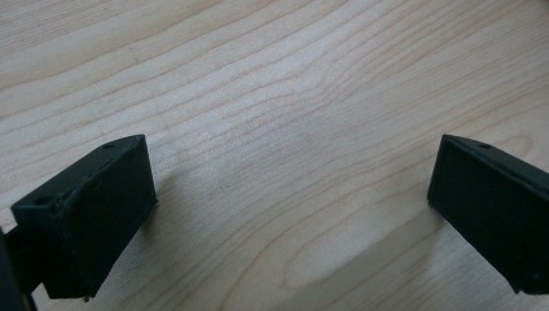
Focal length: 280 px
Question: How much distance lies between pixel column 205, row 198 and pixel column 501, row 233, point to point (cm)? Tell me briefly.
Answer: Best guess: 8.8cm.

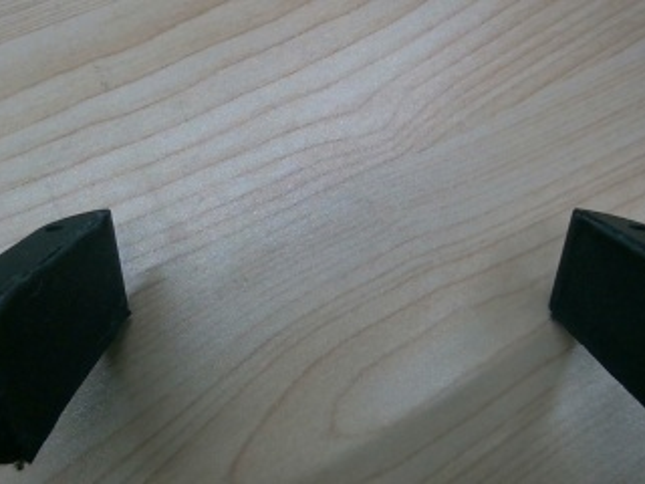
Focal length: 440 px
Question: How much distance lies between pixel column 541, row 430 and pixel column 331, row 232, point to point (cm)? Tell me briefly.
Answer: Best guess: 6.5cm.

